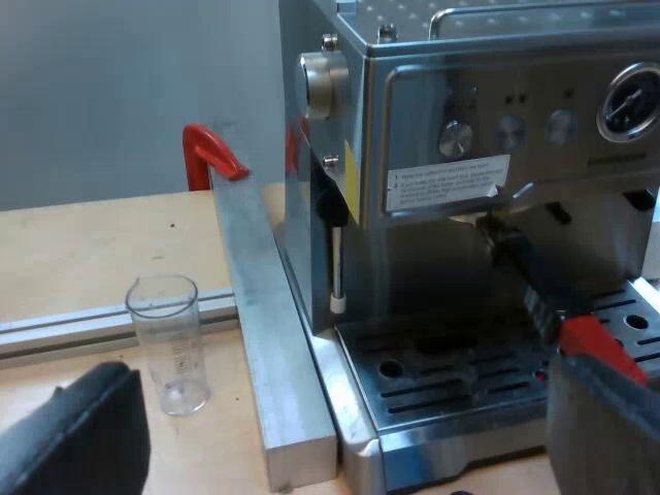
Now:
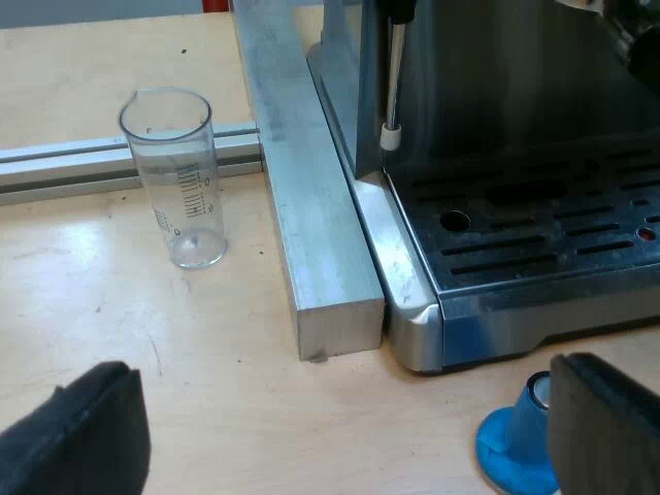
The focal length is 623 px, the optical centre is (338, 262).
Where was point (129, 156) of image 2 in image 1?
[128, 321]
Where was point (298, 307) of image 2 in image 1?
[267, 447]
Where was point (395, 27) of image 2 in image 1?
[334, 228]
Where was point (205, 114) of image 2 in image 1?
[193, 294]
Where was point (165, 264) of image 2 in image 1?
[156, 412]
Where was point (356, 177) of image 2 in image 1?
[313, 334]
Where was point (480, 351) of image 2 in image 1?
[415, 477]
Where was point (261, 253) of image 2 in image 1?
[237, 399]
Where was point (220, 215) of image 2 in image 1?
[203, 367]
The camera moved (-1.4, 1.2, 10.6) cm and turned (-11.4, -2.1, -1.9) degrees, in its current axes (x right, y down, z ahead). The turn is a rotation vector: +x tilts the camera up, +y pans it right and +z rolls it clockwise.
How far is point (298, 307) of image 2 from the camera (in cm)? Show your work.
In image 1: (267, 447)
Lens distortion: small
Corrected for the turn = (267, 447) rotated by (11.4, 2.1, 1.9) degrees = (288, 316)
Shift in x = 288 − 298 = -10 px
Pixels from centre = 288 − 338 = -50 px
Depth = (focal length × move right − pixels from centre × move ahead) / shift = (623 × (-1.4) − (-50) × 10.6) / (-10) = (-872.2 − (-530)) / (-10) = -342.2 / (-10) = 34.2 cm
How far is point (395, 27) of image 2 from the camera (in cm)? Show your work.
In image 1: (334, 228)
Lens distortion: small
Corrected for the turn = (334, 228) rotated by (11.4, 2.1, 1.9) degrees = (360, 101)
Shift in y = 101 − 27 = 74 px
Pixels from centre = 101 − 262 = -161 px
Depth = (focal length × move down − pixels from centre × move ahead) / shift = (623 × 1.2 − (-161) × 10.6) / 74 = (747.6 − (-1706.6)) / 74 = 2454.2 / 74 = 33.2 cm
